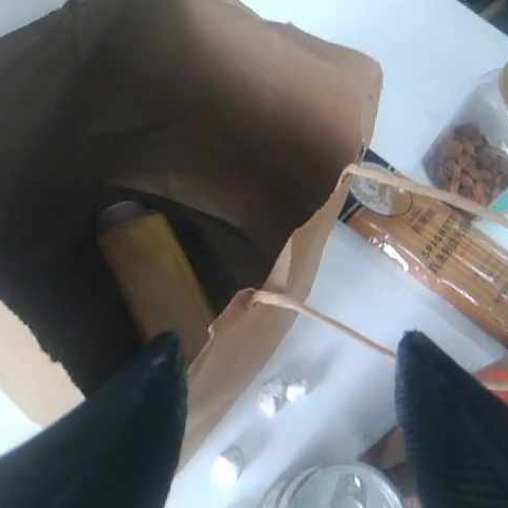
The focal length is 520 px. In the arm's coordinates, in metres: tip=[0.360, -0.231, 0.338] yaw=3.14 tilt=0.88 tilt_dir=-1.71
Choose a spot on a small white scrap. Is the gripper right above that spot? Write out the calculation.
Small white scrap: pixel (228, 466)
Where the gripper would land: (216, 476)
Error right in the picture ≈ 0.008 m
Error up in the picture ≈ 0.007 m
Picture right, in the arm's axes = (cos(yaw), sin(yaw)) = (cos(3.14), sin(3.14)) = (-1.000, 0.002)
Picture up, in the arm's axes = (-sin(yaw), cos(yaw)) = (-0.002, -1.000)
Move = error right · picture right + error up · picture up = 0.008 · (-1.000, 0.002) + 0.007 · (-0.002, -1.000) = (-0.008, -0.007) m
Goal = tip + move = (0.360, -0.231) + (-0.008, -0.007) = (0.352, -0.238) m
Length of the move = √((-0.008)² + (-0.007)²) = 0.011 m
Lined up (within 0.02 m)? 0.011 < 0.02, so yes
